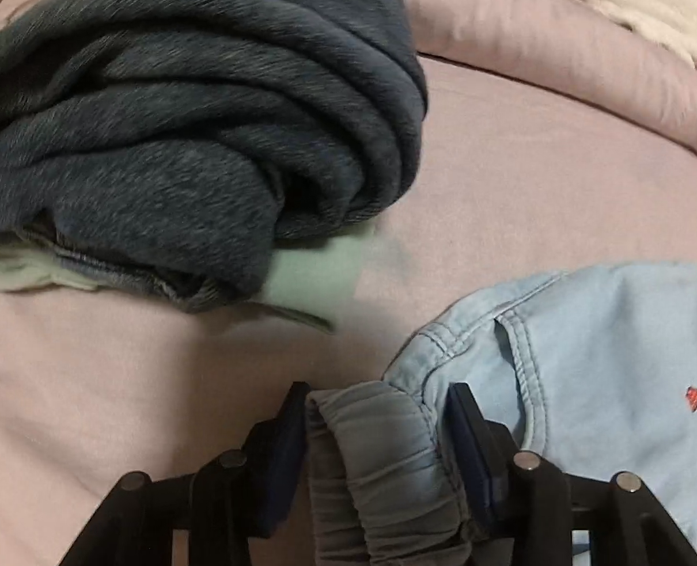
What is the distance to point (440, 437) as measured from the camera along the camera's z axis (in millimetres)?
100

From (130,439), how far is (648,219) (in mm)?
326

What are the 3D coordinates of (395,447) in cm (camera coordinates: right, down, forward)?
(1.3, 4.8, 9.6)

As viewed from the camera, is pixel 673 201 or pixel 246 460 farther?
pixel 673 201

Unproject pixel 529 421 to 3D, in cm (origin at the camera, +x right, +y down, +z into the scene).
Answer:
(6.8, 5.2, 11.4)

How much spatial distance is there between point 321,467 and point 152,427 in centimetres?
7.5

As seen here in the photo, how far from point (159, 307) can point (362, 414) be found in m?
0.10

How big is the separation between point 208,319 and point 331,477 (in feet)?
0.27

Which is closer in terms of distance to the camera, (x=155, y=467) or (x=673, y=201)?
(x=155, y=467)

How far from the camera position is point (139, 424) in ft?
0.40

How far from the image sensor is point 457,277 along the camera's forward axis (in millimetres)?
154

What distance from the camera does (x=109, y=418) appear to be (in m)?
0.12

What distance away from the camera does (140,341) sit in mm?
136

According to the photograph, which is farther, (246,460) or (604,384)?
(604,384)

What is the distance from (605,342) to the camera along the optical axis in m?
0.13

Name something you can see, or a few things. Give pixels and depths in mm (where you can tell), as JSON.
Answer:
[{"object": "light blue denim pants", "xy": [672, 383], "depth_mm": 117}, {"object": "white plush goose", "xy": [660, 9]}, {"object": "folded dark blue fleece", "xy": [182, 101]}]

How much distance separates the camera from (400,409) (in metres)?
0.10

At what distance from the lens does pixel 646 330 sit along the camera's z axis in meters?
0.13
